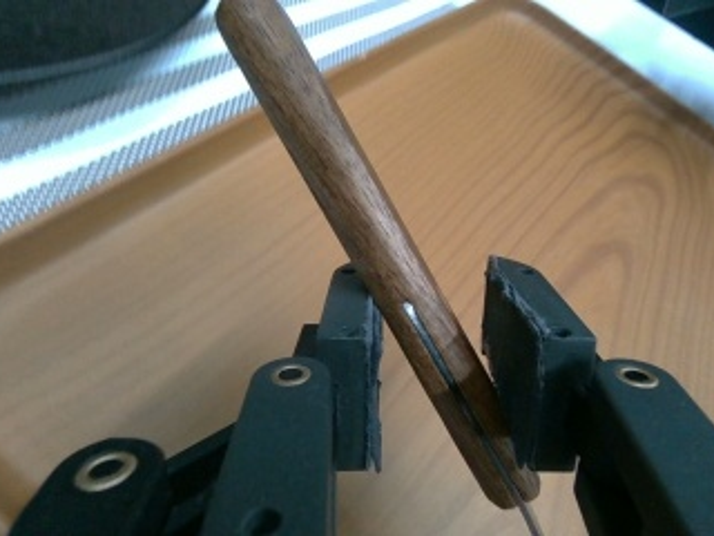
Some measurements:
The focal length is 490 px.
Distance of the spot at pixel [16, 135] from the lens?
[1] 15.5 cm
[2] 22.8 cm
[1] 15.5 cm
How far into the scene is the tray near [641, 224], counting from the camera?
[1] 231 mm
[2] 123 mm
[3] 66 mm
[1] 231 mm
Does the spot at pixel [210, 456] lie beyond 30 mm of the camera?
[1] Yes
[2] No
[1] Yes
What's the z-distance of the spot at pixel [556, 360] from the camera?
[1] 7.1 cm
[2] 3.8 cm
[1] 7.1 cm
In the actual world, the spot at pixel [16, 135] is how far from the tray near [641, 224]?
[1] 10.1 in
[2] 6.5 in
[1] 10.1 in
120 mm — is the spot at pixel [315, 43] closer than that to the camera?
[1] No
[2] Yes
[1] No
